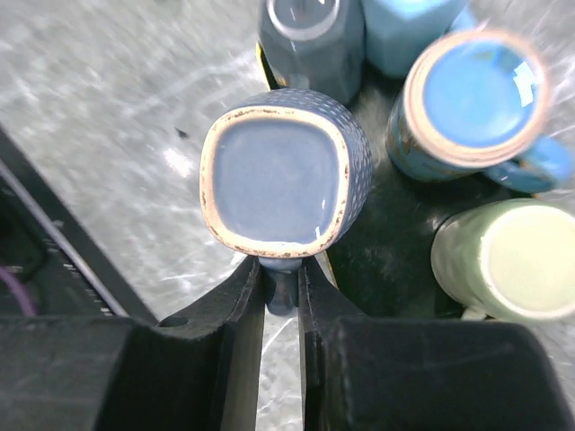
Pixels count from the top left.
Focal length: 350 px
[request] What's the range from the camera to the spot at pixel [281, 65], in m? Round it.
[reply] 0.25 m
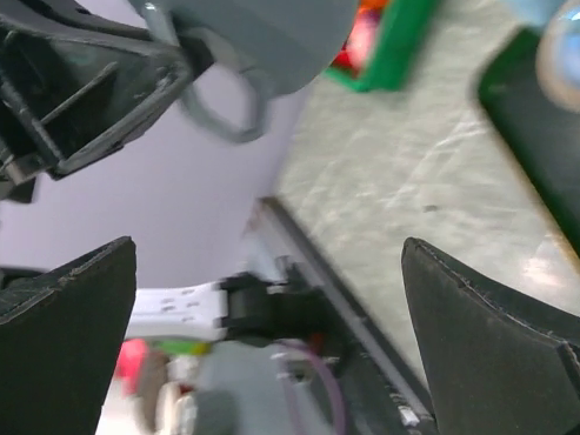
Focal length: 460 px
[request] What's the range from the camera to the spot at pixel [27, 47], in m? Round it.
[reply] 0.21 m
